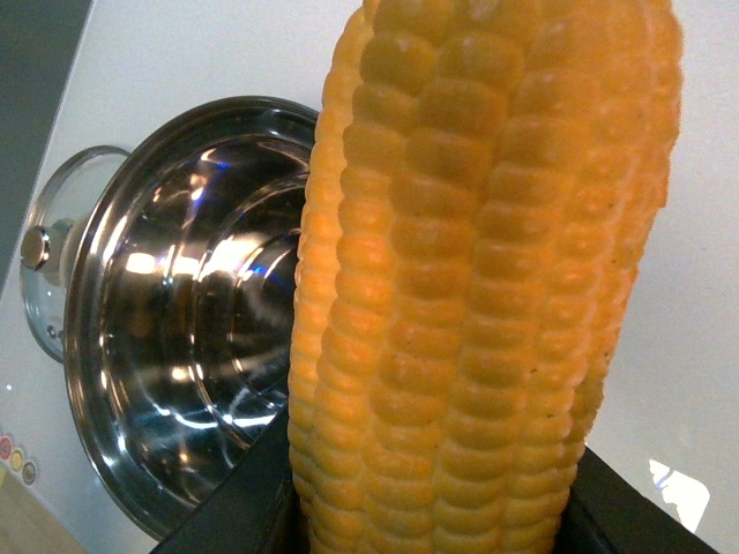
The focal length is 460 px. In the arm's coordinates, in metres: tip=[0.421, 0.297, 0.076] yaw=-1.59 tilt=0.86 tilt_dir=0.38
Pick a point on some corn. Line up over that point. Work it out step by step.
Corn: pixel (497, 135)
Where the gripper would land: (405, 385)
Error right in the image ~ 0.027 m
Error up in the image ~ 0.028 m
Image right, in the arm's axes = (cos(yaw), sin(yaw)) = (cos(-1.59), sin(-1.59)) = (-0.019, -1.000)
Image up, in the arm's axes = (-sin(yaw), cos(yaw)) = (1.000, -0.019)
Move = error right * image right + error up * image up = 0.027 * (-0.019, -1.000) + 0.028 * (1.000, -0.019) = (0.027, -0.028) m
Target = tip + move = (0.421, 0.297) + (0.027, -0.028) = (0.448, 0.269) m
Length of the move = sqrt(0.027**2 + (-0.028)**2) = 0.039 m
Lined up before moving (within 0.02 m)? 0.039 >= 0.02, so no
